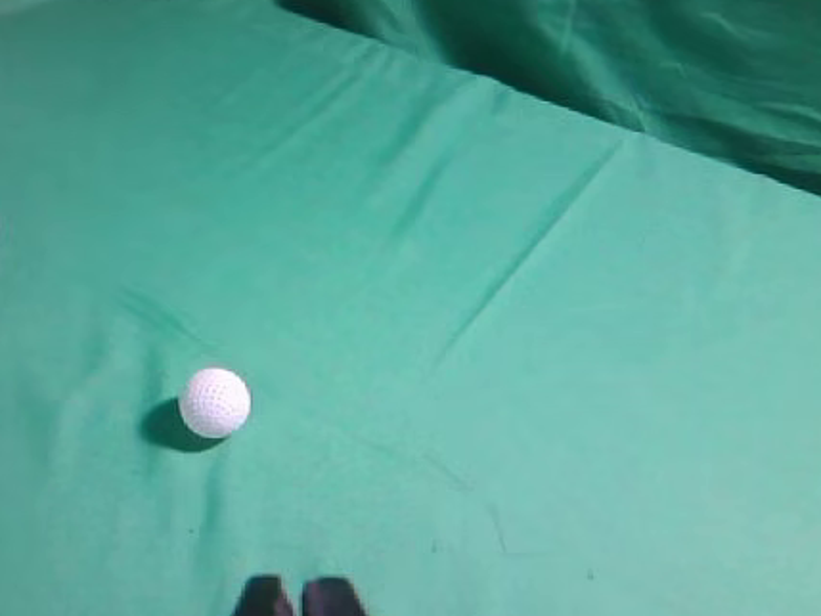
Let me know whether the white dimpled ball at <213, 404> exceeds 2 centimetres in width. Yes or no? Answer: yes
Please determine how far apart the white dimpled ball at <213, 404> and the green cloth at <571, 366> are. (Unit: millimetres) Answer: Roughly 218 millimetres.
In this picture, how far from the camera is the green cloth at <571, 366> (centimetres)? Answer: I'd estimate 56.7 centimetres.
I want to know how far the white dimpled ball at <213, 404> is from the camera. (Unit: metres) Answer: The white dimpled ball at <213, 404> sits about 0.516 metres away.
